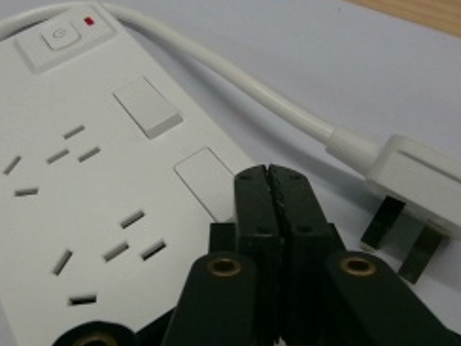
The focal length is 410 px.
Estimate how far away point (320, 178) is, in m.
0.157
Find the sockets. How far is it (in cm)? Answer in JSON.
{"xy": [108, 252], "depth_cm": 11.9}
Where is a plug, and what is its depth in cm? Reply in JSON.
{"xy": [439, 195], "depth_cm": 11.3}
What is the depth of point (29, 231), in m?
0.125
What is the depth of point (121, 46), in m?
0.170
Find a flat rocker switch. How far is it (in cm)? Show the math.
Pixel: (206, 178)
Edges: (197, 197), (230, 171)
Apparent size = sqrt((230 - 197)^2 + (197 - 171)^2) = 42 px
Actual size ≈ 1.3 cm
Depth = focal length * actual size / apparent size = 410 * 1.3 / 42 = 12.7 cm
